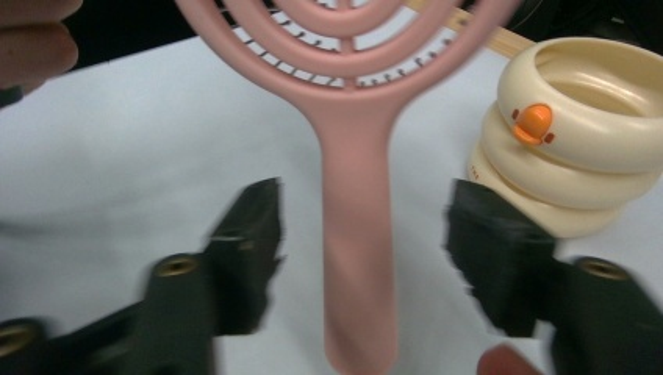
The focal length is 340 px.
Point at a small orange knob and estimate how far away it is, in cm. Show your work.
Position in the image: (535, 117)
Endpoints: (518, 115), (548, 130)
Size in the image = sqrt((548 - 518)^2 + (130 - 115)^2) = 34 px
Real size ≈ 1.6 cm
Distance from the camera = focal length * real size / size in the image = 340 * 1.6 / 34 = 16.0 cm
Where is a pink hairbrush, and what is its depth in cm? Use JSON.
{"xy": [351, 110], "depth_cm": 10.0}
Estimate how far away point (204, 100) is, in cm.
34.0
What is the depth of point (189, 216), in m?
0.249
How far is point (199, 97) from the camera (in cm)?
34.4
